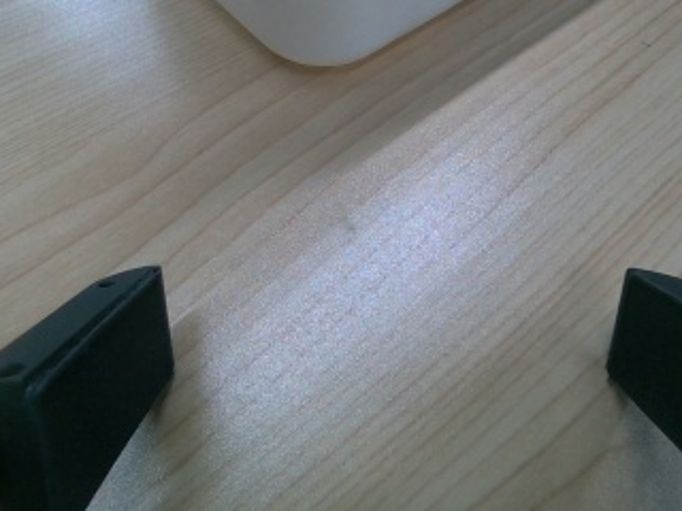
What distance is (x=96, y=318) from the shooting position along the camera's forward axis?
0.065 metres

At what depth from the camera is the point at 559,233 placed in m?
0.112

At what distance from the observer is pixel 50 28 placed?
0.150 m

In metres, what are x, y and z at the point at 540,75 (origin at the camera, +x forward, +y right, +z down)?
(0.135, 0.059, -0.053)

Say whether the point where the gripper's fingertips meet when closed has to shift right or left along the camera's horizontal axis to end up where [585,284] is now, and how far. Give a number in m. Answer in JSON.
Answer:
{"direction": "right", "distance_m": 0.045}

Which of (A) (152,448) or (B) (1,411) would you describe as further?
(A) (152,448)

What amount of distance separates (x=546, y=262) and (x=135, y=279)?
0.089 metres

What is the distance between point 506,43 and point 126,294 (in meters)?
0.131

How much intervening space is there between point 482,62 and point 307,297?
0.296ft

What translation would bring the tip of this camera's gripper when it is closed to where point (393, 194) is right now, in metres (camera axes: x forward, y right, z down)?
(0.005, 0.002, -0.023)

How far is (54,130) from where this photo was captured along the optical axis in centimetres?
13.0

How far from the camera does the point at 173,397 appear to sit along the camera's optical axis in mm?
97

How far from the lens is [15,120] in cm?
13.2

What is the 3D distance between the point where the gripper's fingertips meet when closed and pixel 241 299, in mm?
35

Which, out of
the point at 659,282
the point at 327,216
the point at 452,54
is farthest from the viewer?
the point at 452,54

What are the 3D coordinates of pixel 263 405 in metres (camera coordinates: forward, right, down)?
(0.096, -0.016, 0.031)

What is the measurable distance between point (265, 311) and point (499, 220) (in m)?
0.061

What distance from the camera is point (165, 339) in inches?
3.33

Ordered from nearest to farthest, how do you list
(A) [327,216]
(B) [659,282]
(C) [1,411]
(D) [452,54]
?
(C) [1,411], (B) [659,282], (A) [327,216], (D) [452,54]

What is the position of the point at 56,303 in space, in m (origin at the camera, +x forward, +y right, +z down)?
(0.107, -0.065, 0.011)

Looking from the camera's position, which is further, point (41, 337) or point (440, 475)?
point (440, 475)

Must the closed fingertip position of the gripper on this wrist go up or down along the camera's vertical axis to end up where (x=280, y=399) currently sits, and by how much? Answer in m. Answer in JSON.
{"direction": "down", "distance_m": 0.022}

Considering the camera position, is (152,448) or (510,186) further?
(510,186)

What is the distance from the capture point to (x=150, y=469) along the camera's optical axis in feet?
0.299

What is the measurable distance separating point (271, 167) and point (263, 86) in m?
0.030

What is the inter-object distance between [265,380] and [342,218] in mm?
43

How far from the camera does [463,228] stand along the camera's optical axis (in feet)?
0.372
